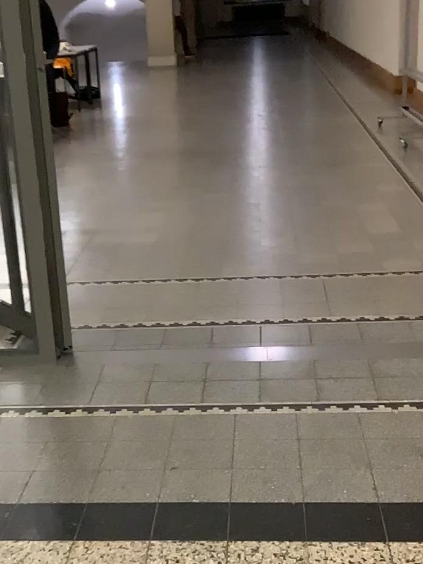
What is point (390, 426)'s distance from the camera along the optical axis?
10.2 ft

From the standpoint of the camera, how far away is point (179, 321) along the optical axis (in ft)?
13.7

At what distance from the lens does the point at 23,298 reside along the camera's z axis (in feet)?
13.2

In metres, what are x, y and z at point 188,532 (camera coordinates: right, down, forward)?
(-0.06, 0.65, 2.51)

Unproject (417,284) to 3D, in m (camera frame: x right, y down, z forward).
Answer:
(0.94, 0.01, 4.51)

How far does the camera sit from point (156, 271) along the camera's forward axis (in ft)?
15.9

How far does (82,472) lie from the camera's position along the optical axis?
2853 mm

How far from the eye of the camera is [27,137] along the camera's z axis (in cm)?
363

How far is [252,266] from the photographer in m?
4.85

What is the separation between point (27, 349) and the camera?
12.7 feet

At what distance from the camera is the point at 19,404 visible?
11.1ft

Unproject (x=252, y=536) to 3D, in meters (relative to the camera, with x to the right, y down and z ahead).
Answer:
(0.11, 0.66, 2.48)
